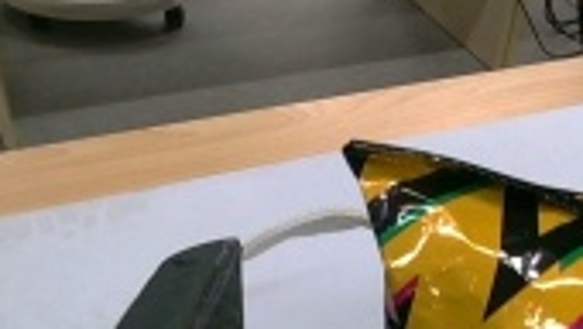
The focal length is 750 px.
[INFO] the spot at x=341, y=56 camera depth (cm): 190.0
[INFO] the spot at x=354, y=22 observed depth (cm): 207.6
[INFO] camera-nearest of the spot at x=135, y=152 and the spot at x=385, y=83: spot at x=135, y=152
[INFO] true distance the spot at x=341, y=56 to the spot at x=354, y=22 (cm): 21.7
[INFO] the spot at x=502, y=121 to the spot at x=337, y=121 straight line (cm): 11.5
[INFO] the spot at x=135, y=152 distance from the spot at x=145, y=186 (cm): 4.5
